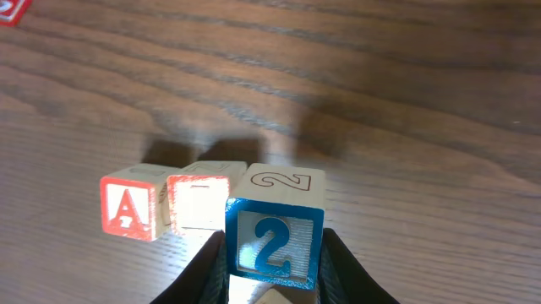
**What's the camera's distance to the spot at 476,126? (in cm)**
12.4 centimeters.

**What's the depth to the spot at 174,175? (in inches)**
4.9 inches.

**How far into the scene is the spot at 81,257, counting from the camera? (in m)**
0.185 meters.

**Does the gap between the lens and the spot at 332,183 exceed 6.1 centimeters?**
Yes.

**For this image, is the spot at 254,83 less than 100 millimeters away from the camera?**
No.

